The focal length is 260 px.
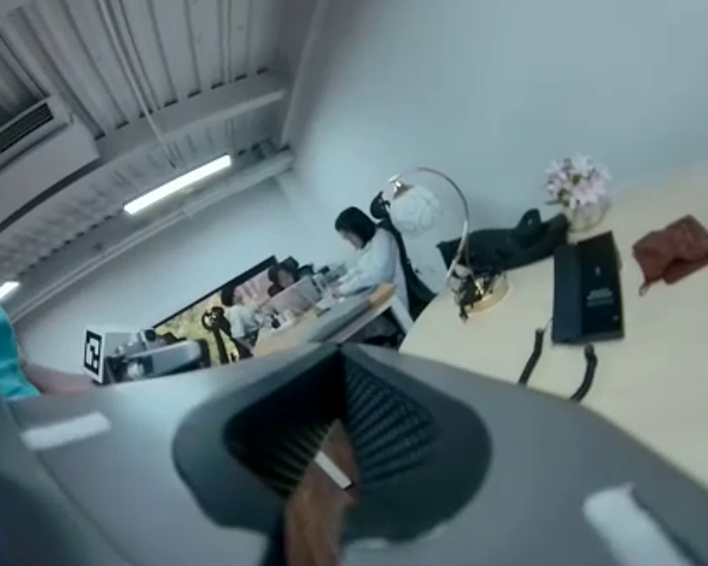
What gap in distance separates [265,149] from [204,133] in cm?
109.7

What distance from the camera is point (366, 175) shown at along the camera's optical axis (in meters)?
2.168

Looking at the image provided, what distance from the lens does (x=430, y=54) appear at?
1.037m

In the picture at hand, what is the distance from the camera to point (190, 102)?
172.2 centimetres

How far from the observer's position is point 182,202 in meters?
2.707

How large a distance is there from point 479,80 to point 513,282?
1.050 m

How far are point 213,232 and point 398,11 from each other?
11.317ft

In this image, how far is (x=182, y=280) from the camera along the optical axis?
3248 mm

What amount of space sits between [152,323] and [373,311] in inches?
135.91

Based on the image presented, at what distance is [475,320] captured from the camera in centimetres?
60.6

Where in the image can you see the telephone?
(591, 287)

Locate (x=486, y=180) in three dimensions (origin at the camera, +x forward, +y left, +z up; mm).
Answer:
(1343, -774, 562)

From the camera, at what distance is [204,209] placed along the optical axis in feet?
10.944

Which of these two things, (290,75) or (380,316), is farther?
(290,75)

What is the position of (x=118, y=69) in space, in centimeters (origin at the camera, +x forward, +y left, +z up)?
(100.3, 165.8, 138.9)

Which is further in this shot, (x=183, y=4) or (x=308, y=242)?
(x=308, y=242)

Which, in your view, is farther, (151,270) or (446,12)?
(151,270)

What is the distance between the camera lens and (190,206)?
9.043 ft
